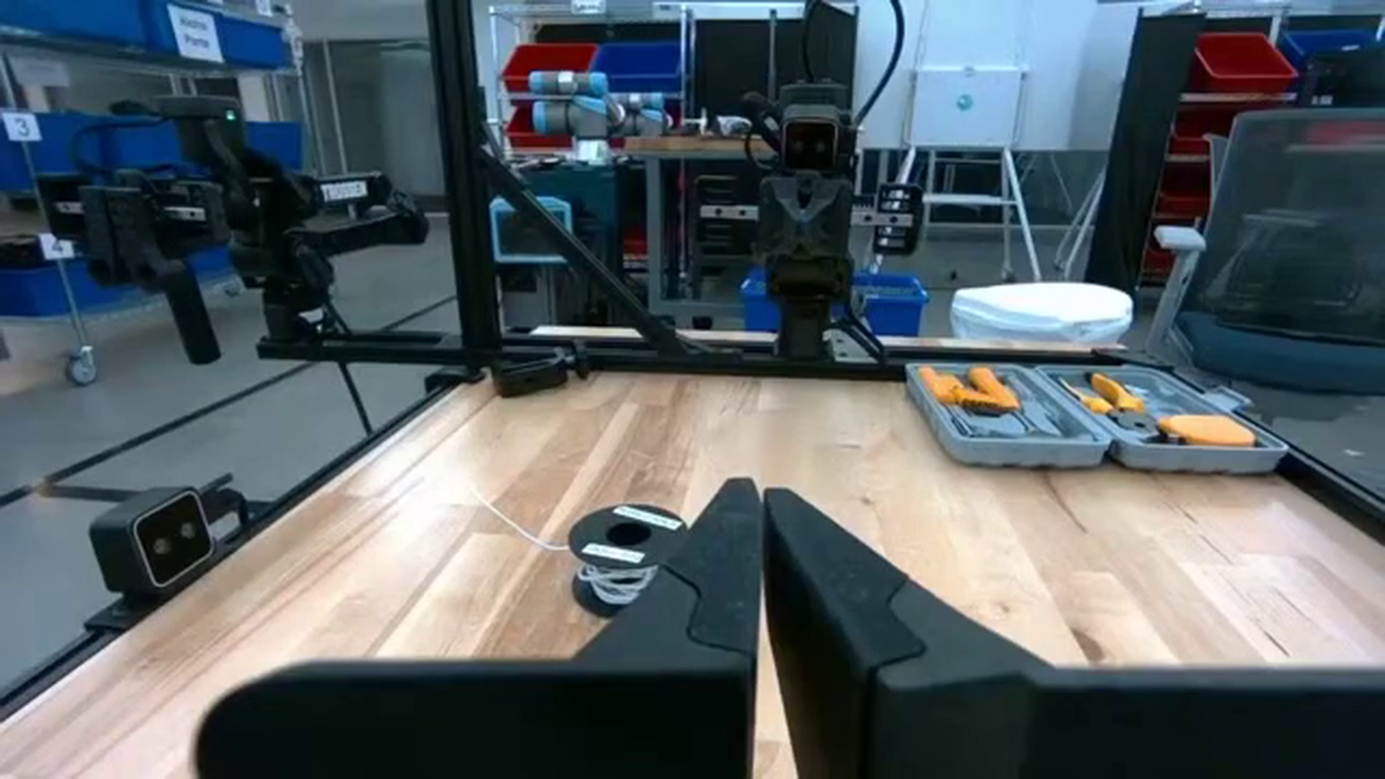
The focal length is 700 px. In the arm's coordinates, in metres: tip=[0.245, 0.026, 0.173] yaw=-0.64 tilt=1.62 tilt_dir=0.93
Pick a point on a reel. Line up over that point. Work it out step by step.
Reel: pixel (624, 548)
Where the gripper would land: below the picture
Gap right in the picture: about -0.050 m
Gap up in the picture: about 0.237 m
Picture right, in the arm's axes = (cos(yaw), sin(yaw)) = (cos(-0.64), sin(-0.64)) = (0.802, -0.597)
Picture up, in the arm's axes = (-sin(yaw), cos(yaw)) = (0.597, 0.802)
Move = gap right * picture right + gap up * picture up = -0.050 * (0.802, -0.597) + 0.237 * (0.597, 0.802) = (0.101, 0.220) m
New position = tip + move = (0.245, 0.026) + (0.101, 0.220) = (0.346, 0.246) m
Length of the move = sqrt(0.101^2 + 0.220^2) = 0.242 m
Lined up to begin with (within 0.02 m)? 0.242 >= 0.02, so no
